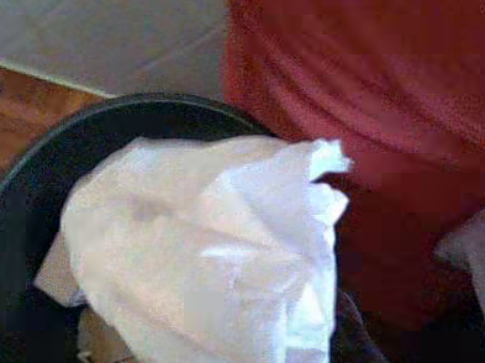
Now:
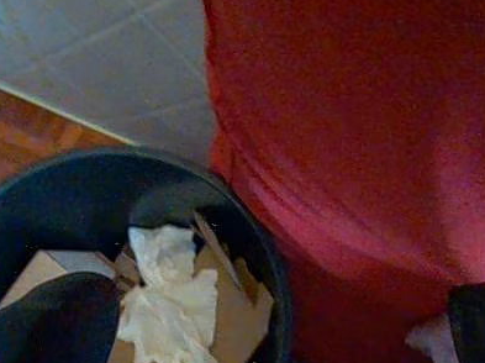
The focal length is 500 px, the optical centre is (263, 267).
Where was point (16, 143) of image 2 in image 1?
[21, 118]
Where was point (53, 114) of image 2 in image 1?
[53, 84]
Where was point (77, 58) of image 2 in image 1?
[72, 14]
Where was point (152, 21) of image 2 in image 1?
out of view
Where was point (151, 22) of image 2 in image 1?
out of view
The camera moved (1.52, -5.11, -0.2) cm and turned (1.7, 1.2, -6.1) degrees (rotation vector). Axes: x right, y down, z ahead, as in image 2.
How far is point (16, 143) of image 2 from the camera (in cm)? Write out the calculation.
In image 1: (21, 118)
Lens distortion: small
With the camera's turn undone = (21, 118) rotated by (-1.7, -1.2, 6.1) degrees = (27, 107)
Shift in y = 107 − 143 = -36 px
Pixels from centre = 107 − 267 = -160 px
Depth = (focal length × move down − pixels from centre × move ahead) ÷ shift = (500 × (-5.11) − (-160) × (-0.2)) ÷ (-36) = (-2555 − 32) ÷ (-36) = -2587 ÷ (-36) = 71.9 cm
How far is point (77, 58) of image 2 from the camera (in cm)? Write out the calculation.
In image 1: (72, 14)
Lens distortion: small
With the camera's turn undone = (72, 14) rotated by (-1.7, -1.2, 6.1) degrees = (90, 11)
Shift in y = 11 − 58 = -47 px
Pixels from centre = 11 − 267 = -256 px
Depth = (focal length × move down − pixels from centre × move ahead) ÷ shift = (500 × (-5.11) − (-256) × (-0.2)) ÷ (-47) = (-2555 − 51.2) ÷ (-47) = -2606.2 ÷ (-47) = 55.5 cm
